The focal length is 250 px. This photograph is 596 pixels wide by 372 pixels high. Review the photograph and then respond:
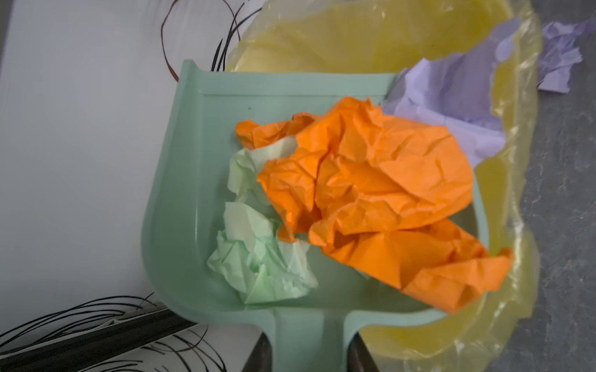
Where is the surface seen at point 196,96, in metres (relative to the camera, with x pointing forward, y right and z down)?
(0.151, -0.059, -0.049)

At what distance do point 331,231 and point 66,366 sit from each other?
1.437 ft

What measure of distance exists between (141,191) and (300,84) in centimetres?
30.7

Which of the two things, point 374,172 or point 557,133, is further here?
point 557,133

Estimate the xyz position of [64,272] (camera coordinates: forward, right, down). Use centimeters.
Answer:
(32.1, -29.5, 10.3)

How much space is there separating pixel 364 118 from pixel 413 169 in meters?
0.026

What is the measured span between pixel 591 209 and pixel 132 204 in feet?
1.906

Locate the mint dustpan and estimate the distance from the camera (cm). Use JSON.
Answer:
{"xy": [190, 167], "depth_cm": 13.7}

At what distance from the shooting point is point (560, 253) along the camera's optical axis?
277 millimetres

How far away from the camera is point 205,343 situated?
0.446 m

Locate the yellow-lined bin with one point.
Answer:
[361,26]

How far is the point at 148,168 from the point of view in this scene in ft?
1.159

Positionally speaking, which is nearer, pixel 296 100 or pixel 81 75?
pixel 296 100

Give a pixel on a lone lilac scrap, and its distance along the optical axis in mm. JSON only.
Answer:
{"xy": [562, 53], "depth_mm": 301}

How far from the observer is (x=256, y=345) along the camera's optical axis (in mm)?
78

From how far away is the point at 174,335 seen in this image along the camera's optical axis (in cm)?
43.9

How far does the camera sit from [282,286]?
0.114 m

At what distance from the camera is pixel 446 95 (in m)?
0.120

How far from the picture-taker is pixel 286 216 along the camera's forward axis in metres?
0.103

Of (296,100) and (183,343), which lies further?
(183,343)
